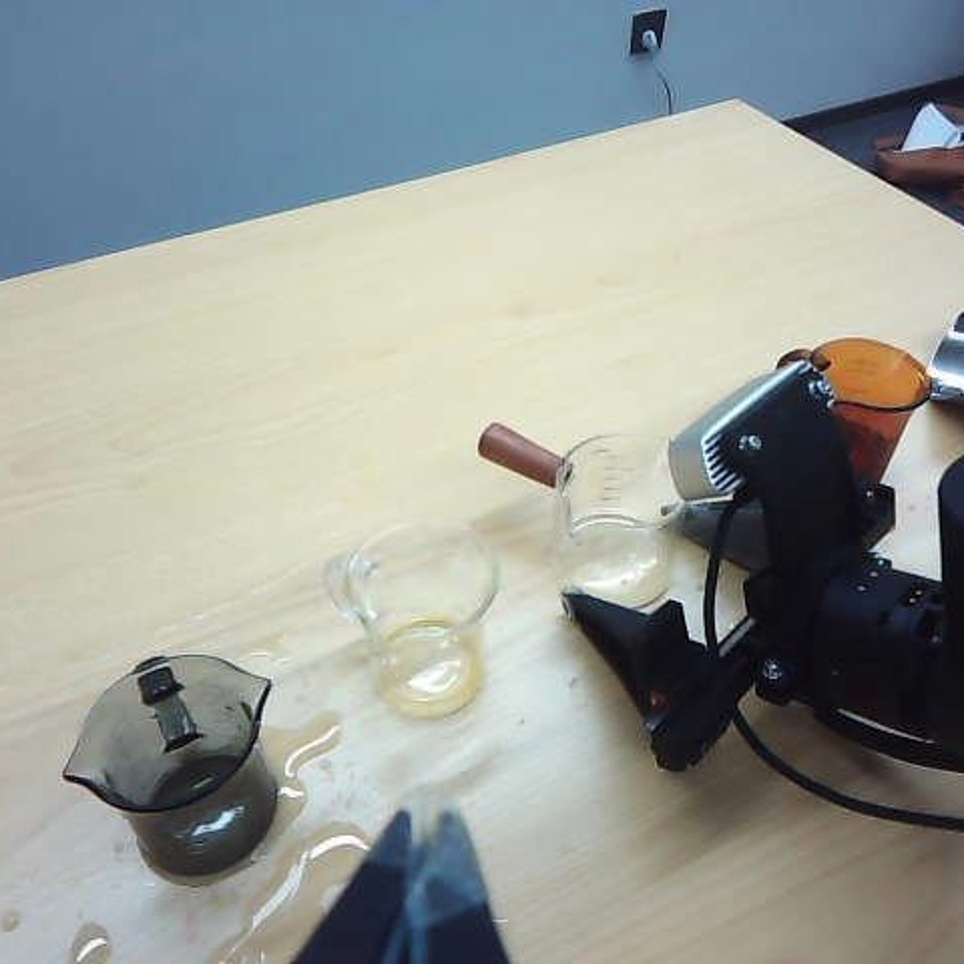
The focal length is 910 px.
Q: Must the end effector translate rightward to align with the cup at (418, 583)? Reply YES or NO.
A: NO
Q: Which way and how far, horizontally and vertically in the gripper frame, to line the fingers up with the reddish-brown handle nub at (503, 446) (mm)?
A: The in-plane displacement from the gripper axis to the reddish-brown handle nub at (503, 446) amounts to 3 millimetres right and 116 millimetres down.
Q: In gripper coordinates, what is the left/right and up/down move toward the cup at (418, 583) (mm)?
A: The sideways and vertical offset from the gripper's axis to the cup at (418, 583) is 36 millimetres left and 170 millimetres down.
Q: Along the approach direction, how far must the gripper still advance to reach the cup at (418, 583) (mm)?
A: The fingertips would draw even with the cup at (418, 583) after a forward move of 289 millimetres.
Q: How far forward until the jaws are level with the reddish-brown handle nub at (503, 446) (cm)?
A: Projected onto the approach axis, the distance from the fingertips to the reddish-brown handle nub at (503, 446) comes to 32.5 centimetres.
